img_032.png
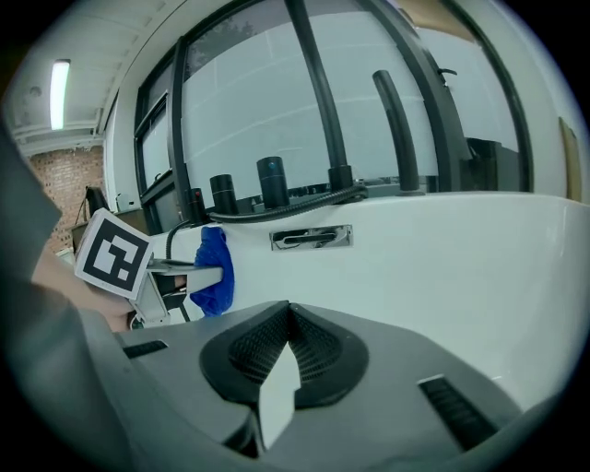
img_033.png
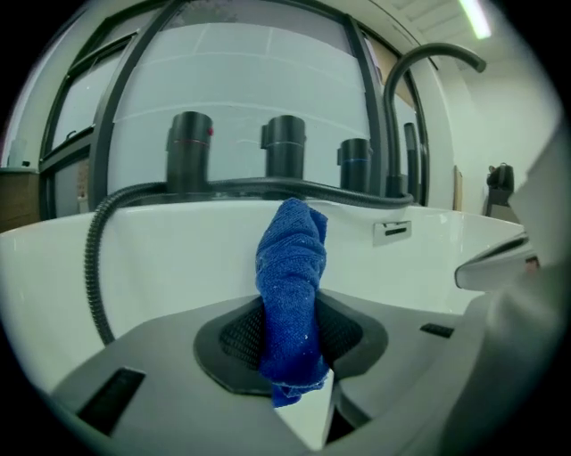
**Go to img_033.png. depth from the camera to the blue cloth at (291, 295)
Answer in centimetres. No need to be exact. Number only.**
8

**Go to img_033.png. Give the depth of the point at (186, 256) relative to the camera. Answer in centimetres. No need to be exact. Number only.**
8

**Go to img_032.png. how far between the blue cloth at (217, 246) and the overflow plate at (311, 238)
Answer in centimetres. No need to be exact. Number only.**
15

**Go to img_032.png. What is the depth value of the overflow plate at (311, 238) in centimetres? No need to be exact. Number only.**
18

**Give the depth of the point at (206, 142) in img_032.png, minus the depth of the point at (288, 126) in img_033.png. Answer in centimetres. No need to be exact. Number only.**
60

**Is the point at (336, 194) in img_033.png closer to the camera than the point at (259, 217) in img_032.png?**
yes

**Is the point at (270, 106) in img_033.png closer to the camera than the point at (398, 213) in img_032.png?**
no

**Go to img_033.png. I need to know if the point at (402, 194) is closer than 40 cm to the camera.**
yes

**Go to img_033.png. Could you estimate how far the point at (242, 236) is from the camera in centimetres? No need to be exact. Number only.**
10

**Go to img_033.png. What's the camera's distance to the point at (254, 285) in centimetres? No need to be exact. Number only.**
10

